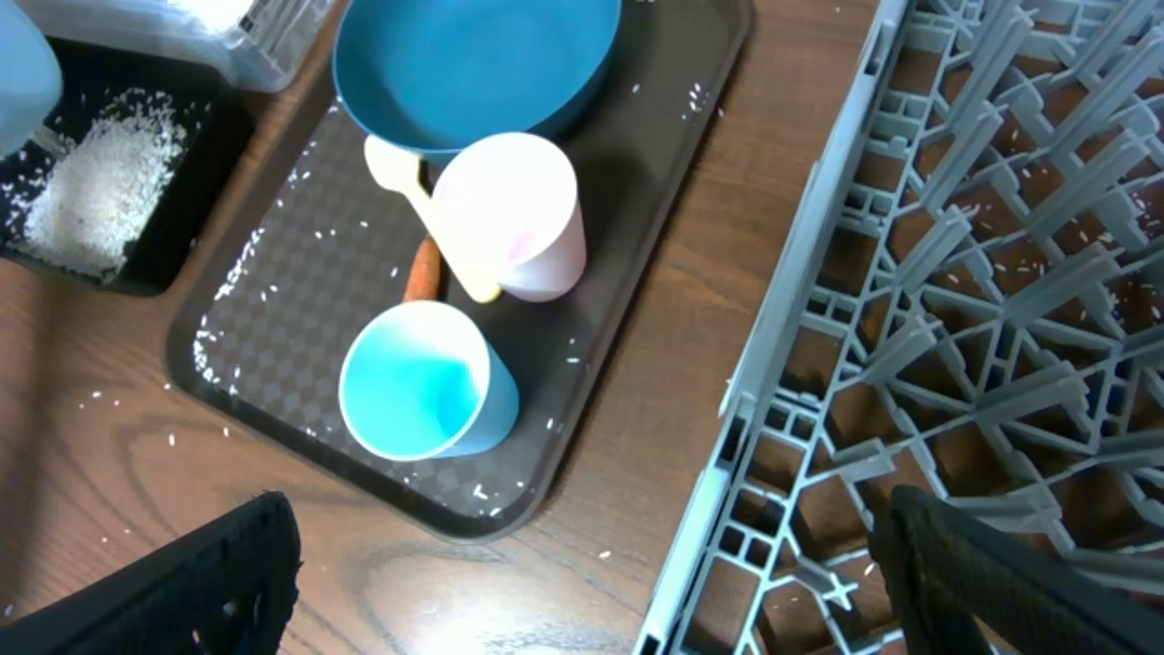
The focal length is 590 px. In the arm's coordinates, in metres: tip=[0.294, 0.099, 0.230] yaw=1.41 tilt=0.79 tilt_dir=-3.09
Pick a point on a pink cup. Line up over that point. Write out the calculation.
Pink cup: pixel (506, 184)
Where the gripper would land: (671, 538)
Error right in the picture ≈ -0.079 m
Error up in the picture ≈ 0.187 m
Picture right, in the arm's axes = (cos(yaw), sin(yaw)) = (cos(1.41), sin(1.41)) = (0.160, 0.987)
Picture up, in the arm's axes = (-sin(yaw), cos(yaw)) = (-0.987, 0.160)
Move = error right * picture right + error up * picture up = -0.079 * (0.160, 0.987) + 0.187 * (-0.987, 0.160) = (-0.197, -0.048) m
Target = tip + move = (0.294, 0.099) + (-0.197, -0.048) = (0.097, 0.051) m
Length of the move = sqrt((-0.197)^2 + (-0.048)^2) = 0.203 m
Lined up before the move (within 0.02 m)? 0.203 >= 0.02, so no
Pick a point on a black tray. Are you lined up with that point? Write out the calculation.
Black tray: pixel (277, 339)
Where the gripper would land: (671, 538)
Error right in the picture ≈ -0.260 m
Error up in the picture ≈ 0.126 m
Picture right, in the arm's axes = (cos(yaw), sin(yaw)) = (cos(1.41), sin(1.41)) = (0.160, 0.987)
Picture up, in the arm's axes = (-sin(yaw), cos(yaw)) = (-0.987, 0.160)
Move = error right * picture right + error up * picture up = -0.260 * (0.160, 0.987) + 0.126 * (-0.987, 0.160) = (-0.166, -0.236) m
Target = tip + move = (0.294, 0.099) + (-0.166, -0.236) = (0.128, -0.137) m
Length of the move = sqrt((-0.166)^2 + (-0.236)^2) = 0.289 m
Lined up (within 0.02 m)? 0.289 >= 0.02, so no
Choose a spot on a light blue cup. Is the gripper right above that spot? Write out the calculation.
Light blue cup: pixel (426, 381)
Where the gripper would land: (671, 538)
Error right in the picture ≈ -0.132 m
Error up in the picture ≈ 0.084 m
Picture right, in the arm's axes = (cos(yaw), sin(yaw)) = (cos(1.41), sin(1.41)) = (0.160, 0.987)
Picture up, in the arm's axes = (-sin(yaw), cos(yaw)) = (-0.987, 0.160)
Move = error right * picture right + error up * picture up = -0.132 * (0.160, 0.987) + 0.084 * (-0.987, 0.160) = (-0.104, -0.117) m
Target = tip + move = (0.294, 0.099) + (-0.104, -0.117) = (0.190, -0.018) m
Length of the move = sqrt((-0.104)^2 + (-0.117)^2) = 0.157 m
Lined up (within 0.02 m)? 0.157 >= 0.02, so no
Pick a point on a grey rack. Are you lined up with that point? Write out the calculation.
Grey rack: pixel (988, 375)
Where the gripper would land: (671, 538)
Error right in the picture ≈ 0.161 m
Error up in the picture ≈ 0.077 m
Picture right, in the arm's axes = (cos(yaw), sin(yaw)) = (cos(1.41), sin(1.41)) = (0.160, 0.987)
Picture up, in the arm's axes = (-sin(yaw), cos(yaw)) = (-0.987, 0.160)
Move = error right * picture right + error up * picture up = 0.161 * (0.160, 0.987) + 0.077 * (-0.987, 0.160) = (-0.050, 0.171) m
Target = tip + move = (0.294, 0.099) + (-0.050, 0.171) = (0.244, 0.270) m
Length of the move = sqrt((-0.050)^2 + 0.171^2) = 0.178 m
Lined up (within 0.02 m)? 0.178 >= 0.02, so no
